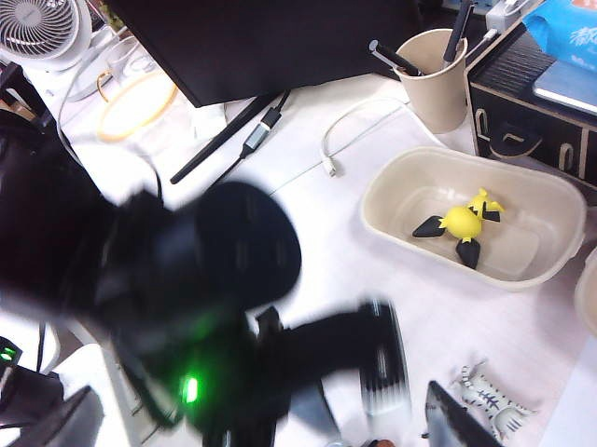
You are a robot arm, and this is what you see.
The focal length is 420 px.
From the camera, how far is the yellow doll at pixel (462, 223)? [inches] about 15.6 in
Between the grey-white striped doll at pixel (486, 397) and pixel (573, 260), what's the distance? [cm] about 14.1 cm
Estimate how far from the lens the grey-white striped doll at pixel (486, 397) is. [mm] about 322 mm
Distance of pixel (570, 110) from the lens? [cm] about 31.4 cm
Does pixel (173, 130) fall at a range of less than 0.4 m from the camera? no
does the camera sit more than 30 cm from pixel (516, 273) yes
